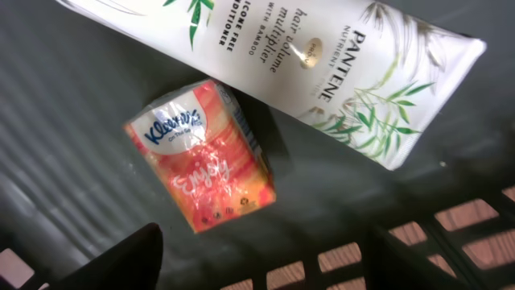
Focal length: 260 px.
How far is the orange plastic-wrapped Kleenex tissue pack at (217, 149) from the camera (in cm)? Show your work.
Real size ≈ 5.4 cm
Edges: (159, 178), (250, 133)
Apparent size = √((250 − 159)² + (178 − 133)²) = 102 px
Depth = focal length × real size / apparent size = 260 × 5.4 / 102 = 13.8 cm
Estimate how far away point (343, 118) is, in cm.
12.8
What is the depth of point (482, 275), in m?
0.118
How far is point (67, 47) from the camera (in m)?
0.142
